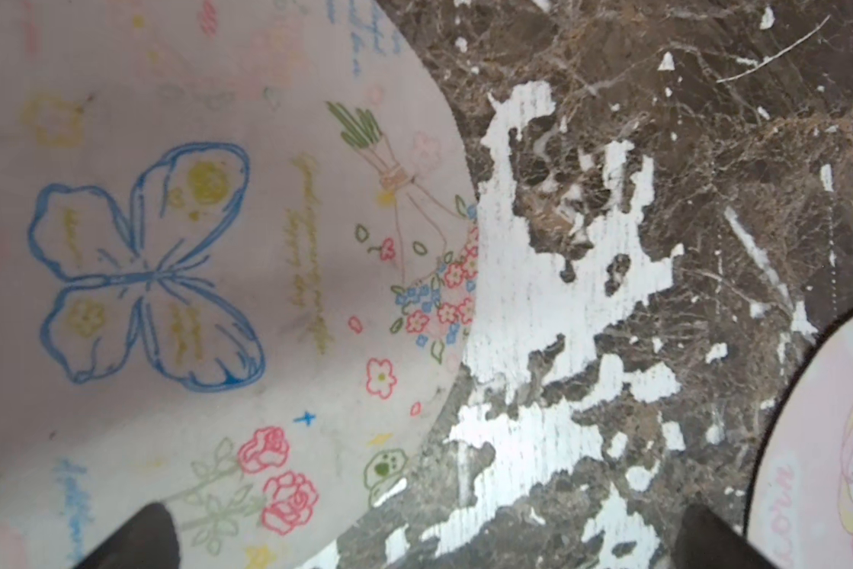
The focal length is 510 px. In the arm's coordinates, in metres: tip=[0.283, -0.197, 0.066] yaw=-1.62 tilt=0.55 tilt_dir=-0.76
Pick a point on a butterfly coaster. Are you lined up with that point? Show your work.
Butterfly coaster: at (104, 220)
Spot straight below the gripper: (356, 417)
Error right in the image ≈ -0.060 m
Error up in the image ≈ 0.053 m
Image right, in the arm's axes = (cos(yaw), sin(yaw)) = (cos(-1.62), sin(-1.62)) = (-0.049, -0.999)
Image up, in the arm's axes = (-sin(yaw), cos(yaw)) = (0.999, -0.049)
Move = error right × image right + error up × image up = -0.060 × (-0.049, -0.999) + 0.053 × (0.999, -0.049) = (0.056, 0.057) m
New position = tip + move = (0.283, -0.197) + (0.056, 0.057) = (0.339, -0.140) m
Distance to move = √(0.056² + 0.057²) = 0.080 m
Lined up (within 0.02 m)? 0.080 ≥ 0.02, so no
